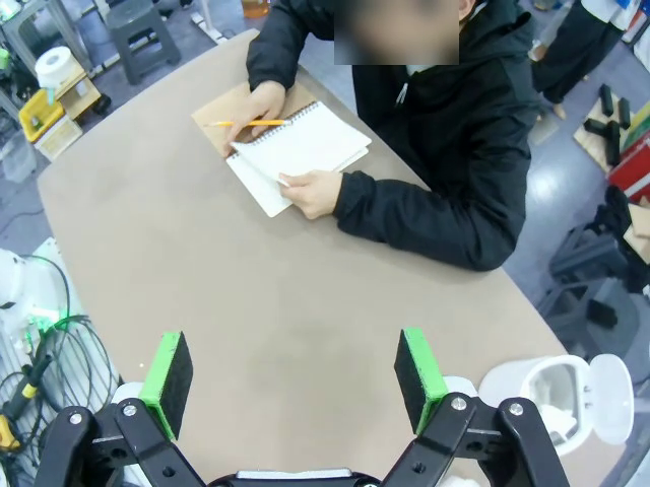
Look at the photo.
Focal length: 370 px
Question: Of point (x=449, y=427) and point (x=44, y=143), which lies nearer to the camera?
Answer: point (x=449, y=427)

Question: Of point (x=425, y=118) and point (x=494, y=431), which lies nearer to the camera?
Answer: point (x=494, y=431)

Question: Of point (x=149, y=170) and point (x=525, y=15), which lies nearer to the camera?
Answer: point (x=525, y=15)

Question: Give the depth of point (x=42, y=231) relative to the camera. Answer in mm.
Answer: 1463 millimetres, roughly.

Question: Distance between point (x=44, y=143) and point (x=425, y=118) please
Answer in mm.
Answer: roughly 1867 millimetres

